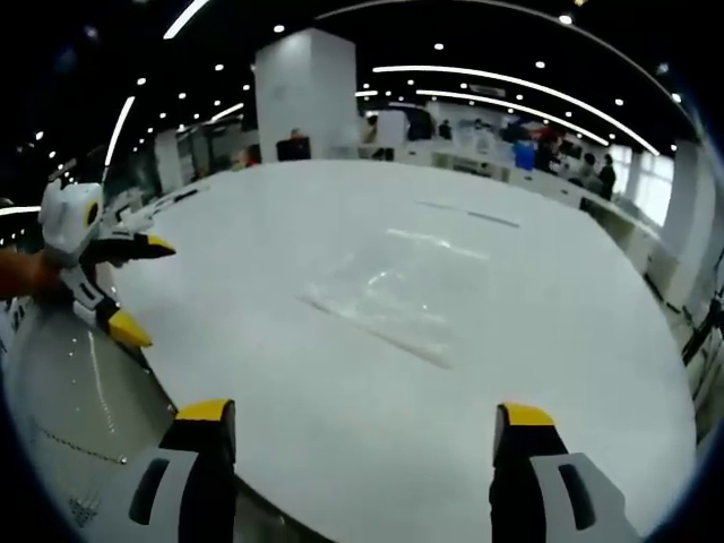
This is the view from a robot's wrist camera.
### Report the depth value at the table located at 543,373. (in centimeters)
17.1 centimeters

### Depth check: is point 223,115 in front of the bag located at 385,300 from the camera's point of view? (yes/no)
No

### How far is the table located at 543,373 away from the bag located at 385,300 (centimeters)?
18.8 centimeters

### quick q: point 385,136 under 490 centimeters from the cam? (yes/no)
Yes

